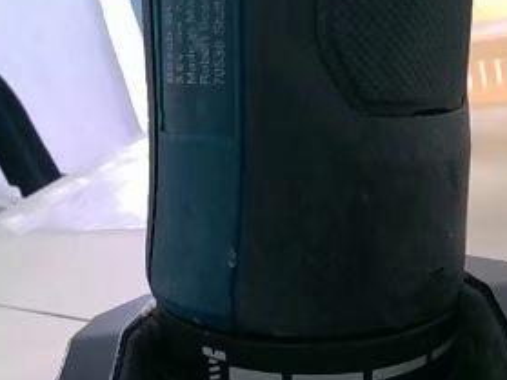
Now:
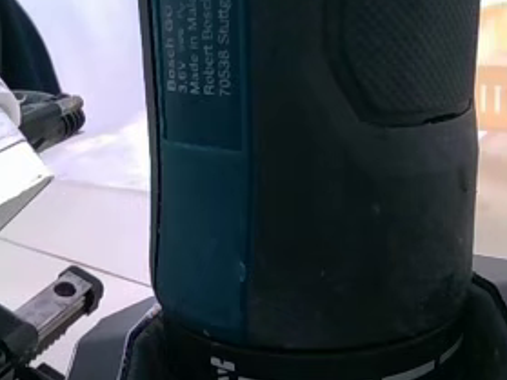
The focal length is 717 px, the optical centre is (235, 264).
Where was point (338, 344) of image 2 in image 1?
moved
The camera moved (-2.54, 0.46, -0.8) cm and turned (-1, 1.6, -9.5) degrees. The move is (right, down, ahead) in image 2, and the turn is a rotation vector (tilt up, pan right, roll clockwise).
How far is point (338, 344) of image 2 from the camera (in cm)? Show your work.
In image 1: it moved, so can't triangulate
Depth by eye ≈ 7.9 cm
